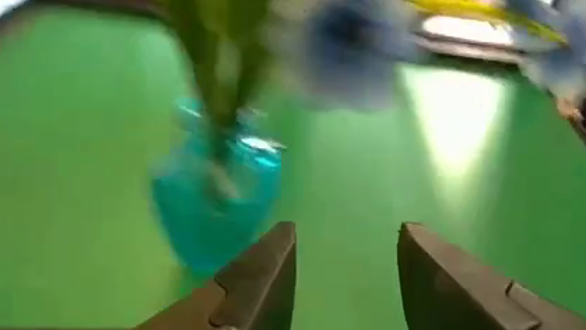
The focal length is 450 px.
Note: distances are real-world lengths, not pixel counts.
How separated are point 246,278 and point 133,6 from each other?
2.163ft

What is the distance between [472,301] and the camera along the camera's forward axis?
6.7 cm

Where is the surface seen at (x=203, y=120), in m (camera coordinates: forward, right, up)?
(0.253, -0.049, 0.024)

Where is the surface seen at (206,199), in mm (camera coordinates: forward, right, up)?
(266, -50, -20)

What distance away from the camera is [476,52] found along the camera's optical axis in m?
0.652

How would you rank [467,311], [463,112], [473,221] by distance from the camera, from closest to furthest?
1. [467,311]
2. [473,221]
3. [463,112]

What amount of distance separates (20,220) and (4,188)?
4.2cm

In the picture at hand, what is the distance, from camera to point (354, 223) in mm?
386

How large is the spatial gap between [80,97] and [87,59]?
82mm

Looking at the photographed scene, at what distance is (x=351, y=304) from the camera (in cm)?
32.4

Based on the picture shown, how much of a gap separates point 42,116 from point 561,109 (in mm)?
612

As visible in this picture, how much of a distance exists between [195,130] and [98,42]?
1.277ft

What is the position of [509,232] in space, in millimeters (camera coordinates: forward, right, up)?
(398, 194, -61)

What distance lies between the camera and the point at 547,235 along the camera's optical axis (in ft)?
1.315

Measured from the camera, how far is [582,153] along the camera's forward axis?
512 millimetres

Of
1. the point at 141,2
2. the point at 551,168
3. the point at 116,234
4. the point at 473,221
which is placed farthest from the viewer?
the point at 141,2

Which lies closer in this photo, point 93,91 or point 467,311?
point 467,311

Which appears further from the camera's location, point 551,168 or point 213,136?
point 551,168

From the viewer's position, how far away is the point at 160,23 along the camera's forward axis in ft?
2.100

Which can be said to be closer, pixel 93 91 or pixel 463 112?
pixel 93 91

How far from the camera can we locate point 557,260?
379 mm

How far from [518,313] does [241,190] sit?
0.740ft

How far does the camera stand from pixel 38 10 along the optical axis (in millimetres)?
622
